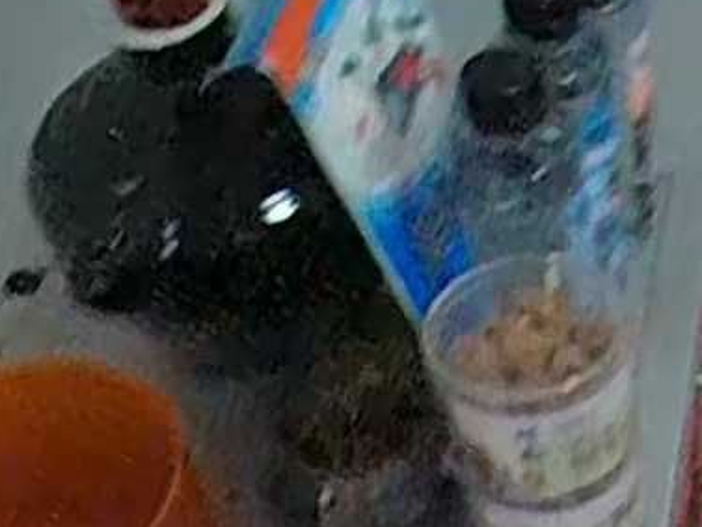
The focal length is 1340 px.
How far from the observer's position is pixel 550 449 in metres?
0.474

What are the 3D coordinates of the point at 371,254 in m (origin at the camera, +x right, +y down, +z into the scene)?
(0.010, -0.003, 0.583)

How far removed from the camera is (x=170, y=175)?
1.909 ft

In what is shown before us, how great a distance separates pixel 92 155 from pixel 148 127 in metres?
0.026

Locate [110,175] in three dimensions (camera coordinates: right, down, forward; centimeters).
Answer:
(-9.5, -3.4, 57.2)

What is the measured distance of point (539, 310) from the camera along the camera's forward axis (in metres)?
0.510

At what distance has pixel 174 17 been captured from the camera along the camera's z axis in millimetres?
577

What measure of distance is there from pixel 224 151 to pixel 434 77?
4.10 inches

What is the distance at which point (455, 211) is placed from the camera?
0.543 m

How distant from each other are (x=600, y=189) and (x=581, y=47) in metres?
0.061

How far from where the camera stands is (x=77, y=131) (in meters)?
0.567

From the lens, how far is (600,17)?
58.9 cm

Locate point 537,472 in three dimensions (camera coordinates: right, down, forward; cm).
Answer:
(6.8, 7.6, 48.4)

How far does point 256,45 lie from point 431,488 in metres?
0.184

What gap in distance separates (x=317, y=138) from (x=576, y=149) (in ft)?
0.336

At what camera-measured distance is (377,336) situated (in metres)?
0.599

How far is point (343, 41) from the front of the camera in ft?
1.848
